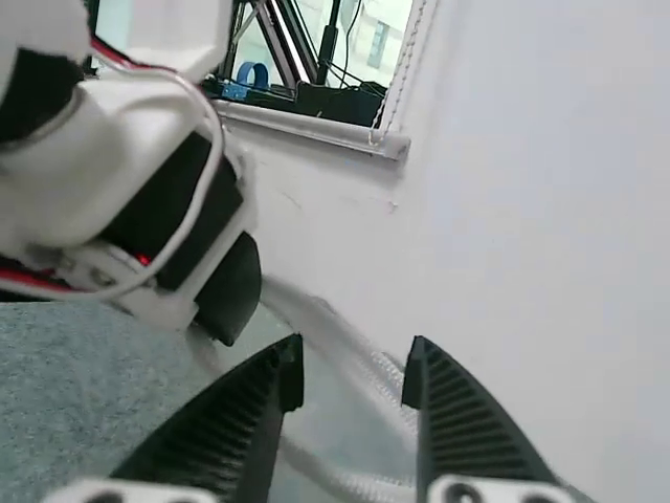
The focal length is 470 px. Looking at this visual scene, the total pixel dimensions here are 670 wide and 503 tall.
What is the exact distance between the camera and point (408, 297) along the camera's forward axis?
1.916ft

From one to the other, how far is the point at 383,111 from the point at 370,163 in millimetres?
72

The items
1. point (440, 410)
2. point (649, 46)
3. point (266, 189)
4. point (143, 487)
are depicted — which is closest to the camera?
point (143, 487)

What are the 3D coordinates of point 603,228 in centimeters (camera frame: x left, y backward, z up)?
(-23.1, -42.1, 2.1)

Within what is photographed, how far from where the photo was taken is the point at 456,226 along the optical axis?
53.7 centimetres

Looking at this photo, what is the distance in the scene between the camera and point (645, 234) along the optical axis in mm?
396

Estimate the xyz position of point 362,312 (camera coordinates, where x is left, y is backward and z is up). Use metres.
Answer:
(-0.026, -0.642, -0.083)

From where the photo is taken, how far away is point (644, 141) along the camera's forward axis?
402 mm

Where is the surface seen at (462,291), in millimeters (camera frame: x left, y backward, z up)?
(-132, -527, -44)

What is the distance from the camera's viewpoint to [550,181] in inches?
18.12

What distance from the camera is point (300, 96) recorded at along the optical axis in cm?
84.8

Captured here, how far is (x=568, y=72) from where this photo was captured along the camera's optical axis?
0.454 metres

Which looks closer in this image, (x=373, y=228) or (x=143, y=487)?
(x=143, y=487)

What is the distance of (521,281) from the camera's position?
0.475 m

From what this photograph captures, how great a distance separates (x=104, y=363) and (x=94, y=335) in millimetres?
47

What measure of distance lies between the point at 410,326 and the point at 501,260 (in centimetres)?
14.5

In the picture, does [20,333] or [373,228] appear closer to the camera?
[20,333]

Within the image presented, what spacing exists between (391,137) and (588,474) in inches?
16.60

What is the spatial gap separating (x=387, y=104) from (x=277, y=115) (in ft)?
0.839

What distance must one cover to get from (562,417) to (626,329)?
0.334ft

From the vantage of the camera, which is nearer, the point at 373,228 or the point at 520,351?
the point at 520,351

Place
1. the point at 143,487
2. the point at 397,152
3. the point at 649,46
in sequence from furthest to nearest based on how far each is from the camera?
the point at 397,152, the point at 649,46, the point at 143,487

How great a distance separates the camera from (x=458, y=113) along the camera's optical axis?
21.52 inches
